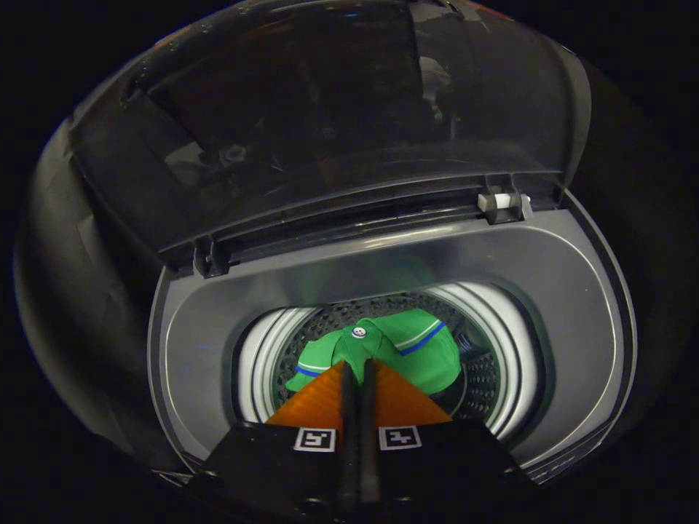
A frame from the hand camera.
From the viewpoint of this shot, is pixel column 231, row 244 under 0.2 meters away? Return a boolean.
True

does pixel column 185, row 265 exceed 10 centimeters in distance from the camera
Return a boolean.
True

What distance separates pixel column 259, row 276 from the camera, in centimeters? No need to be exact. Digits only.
16

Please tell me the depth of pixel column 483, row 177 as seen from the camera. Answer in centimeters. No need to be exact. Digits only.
13

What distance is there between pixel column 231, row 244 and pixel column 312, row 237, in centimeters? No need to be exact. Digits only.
7

